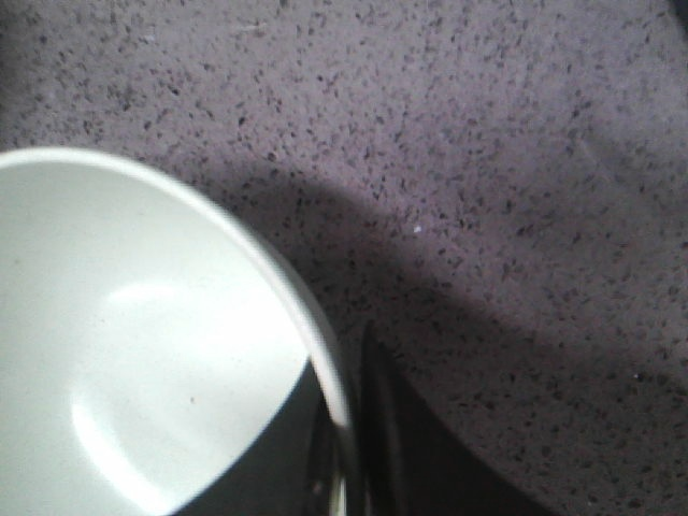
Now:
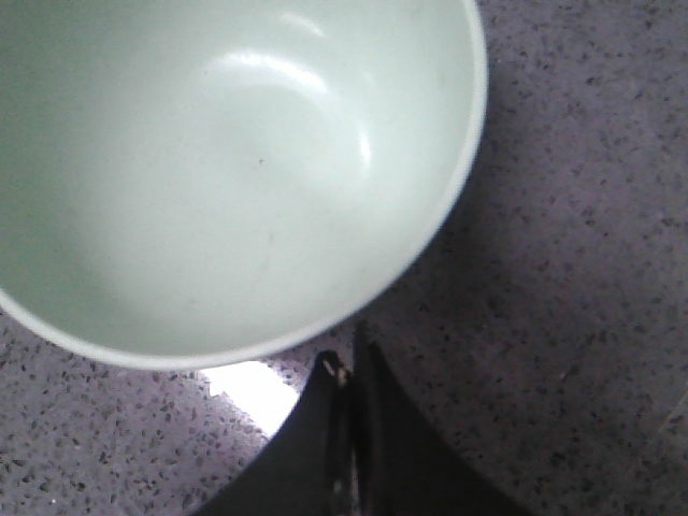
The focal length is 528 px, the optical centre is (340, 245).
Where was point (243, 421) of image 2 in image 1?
out of view
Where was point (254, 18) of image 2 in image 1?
[144, 269]
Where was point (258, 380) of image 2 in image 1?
out of view
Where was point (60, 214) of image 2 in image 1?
out of view
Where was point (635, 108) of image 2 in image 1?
[578, 249]
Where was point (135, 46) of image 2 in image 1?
[28, 339]
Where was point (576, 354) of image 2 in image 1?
out of view
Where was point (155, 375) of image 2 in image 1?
out of view
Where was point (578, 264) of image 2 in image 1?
[557, 445]
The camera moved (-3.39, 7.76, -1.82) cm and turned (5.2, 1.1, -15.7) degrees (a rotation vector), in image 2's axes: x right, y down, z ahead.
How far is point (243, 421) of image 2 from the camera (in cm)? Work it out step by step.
Match in image 1: out of view, so can't triangulate
Depth ≈ 16.2 cm
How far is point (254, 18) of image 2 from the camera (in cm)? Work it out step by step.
Match in image 1: (144, 269)
Lens distortion: small
Without the rotation = (144, 269) rotated by (-5.2, -1.1, 15.7) degrees = (126, 261)
Parallax in y = 261 − 18 = 243 px
Pixels from centre = 261 − 245 = 16 px
Depth = (focal length × move down − pixels from centre × move ahead) ÷ parallax = (528 × 7.76 − 16 × (-1.82)) ÷ 243 = (4097.28 − (-29.12)) ÷ 243 = 4126.4 ÷ 243 = 17.0 cm
